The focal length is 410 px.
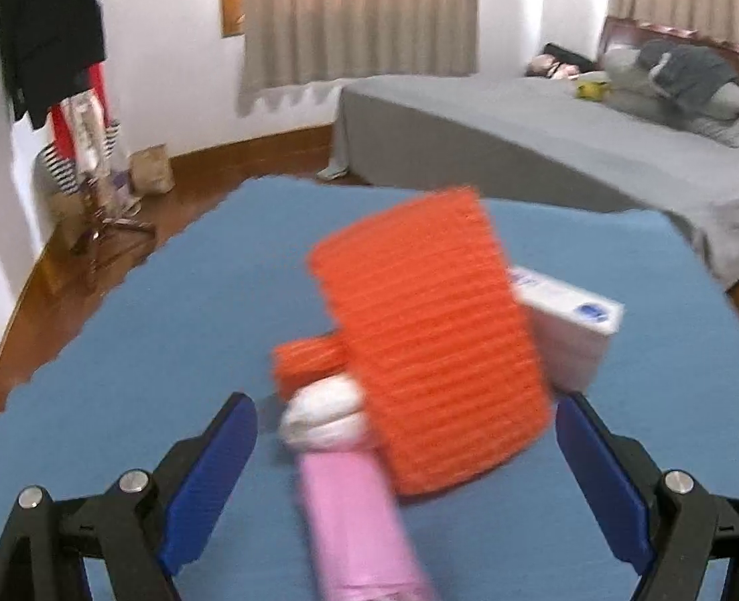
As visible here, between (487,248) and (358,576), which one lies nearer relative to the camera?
(358,576)

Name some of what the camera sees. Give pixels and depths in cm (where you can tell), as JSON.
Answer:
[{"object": "orange ribbed mug", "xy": [439, 347], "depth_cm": 19.1}, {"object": "grey bed", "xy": [573, 145], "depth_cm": 87.9}, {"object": "blue table", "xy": [136, 334], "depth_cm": 30.7}, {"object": "coat rack", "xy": [63, 72]}, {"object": "white box", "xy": [573, 326], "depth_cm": 20.6}]

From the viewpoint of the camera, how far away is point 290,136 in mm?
2310

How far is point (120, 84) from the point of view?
1721 mm

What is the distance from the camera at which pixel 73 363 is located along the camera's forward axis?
0.279m

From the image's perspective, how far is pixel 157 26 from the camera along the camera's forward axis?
1.640m

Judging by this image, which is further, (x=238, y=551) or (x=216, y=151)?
(x=216, y=151)

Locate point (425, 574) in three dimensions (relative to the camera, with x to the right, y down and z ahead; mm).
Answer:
(22, 123, 154)

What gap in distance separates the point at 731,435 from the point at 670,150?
112.1 cm

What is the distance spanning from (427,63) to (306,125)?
2.912 ft

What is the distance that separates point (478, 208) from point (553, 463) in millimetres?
150

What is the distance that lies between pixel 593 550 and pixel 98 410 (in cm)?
31.3

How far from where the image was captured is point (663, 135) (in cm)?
110.4

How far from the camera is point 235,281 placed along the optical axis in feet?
1.180

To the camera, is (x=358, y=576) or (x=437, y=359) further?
(x=437, y=359)

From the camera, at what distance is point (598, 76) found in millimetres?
1756

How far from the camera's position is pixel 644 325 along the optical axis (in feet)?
0.899

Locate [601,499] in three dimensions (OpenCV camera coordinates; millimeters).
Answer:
(49, 43, 71)
